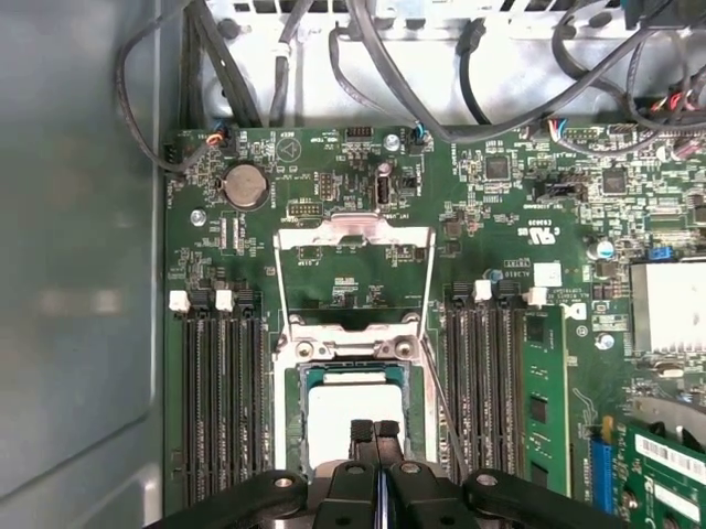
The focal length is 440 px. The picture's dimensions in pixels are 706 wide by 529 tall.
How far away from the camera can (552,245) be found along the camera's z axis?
8.34 inches

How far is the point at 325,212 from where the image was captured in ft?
0.70

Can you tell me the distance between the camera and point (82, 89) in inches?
5.94

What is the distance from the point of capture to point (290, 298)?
0.21 m

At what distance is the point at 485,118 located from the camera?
0.713 feet

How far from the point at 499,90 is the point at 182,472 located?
247mm

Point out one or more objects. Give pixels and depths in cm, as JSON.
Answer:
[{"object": "grey case wall", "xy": [77, 277], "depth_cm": 14.7}, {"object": "cpu cover", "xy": [353, 231], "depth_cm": 16.3}, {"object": "green card", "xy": [541, 409], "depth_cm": 18.6}]

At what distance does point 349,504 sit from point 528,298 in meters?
0.13

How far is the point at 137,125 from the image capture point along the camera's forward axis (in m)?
0.19

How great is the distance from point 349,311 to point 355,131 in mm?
87

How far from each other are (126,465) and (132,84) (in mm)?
159

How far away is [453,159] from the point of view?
214 mm

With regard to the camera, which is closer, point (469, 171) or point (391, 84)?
point (391, 84)

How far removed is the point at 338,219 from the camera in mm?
158

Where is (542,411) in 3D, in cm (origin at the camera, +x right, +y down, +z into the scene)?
(8.2, 6.1, 18.6)

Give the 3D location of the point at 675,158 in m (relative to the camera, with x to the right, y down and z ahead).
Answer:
(0.161, -0.055, 0.215)

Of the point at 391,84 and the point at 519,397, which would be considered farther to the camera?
the point at 519,397

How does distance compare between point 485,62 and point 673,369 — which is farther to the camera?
point 485,62
